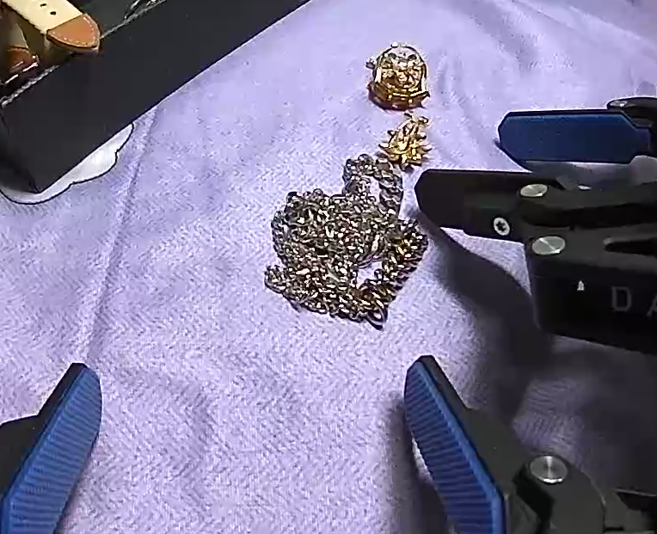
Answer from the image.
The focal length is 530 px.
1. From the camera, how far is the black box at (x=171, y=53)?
The range from the camera to the black box at (x=171, y=53) is 18.3 centimeters.
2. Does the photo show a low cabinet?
nope
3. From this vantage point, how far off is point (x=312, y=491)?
Seen from the camera, point (x=312, y=491) lies at a depth of 11.9 centimeters.
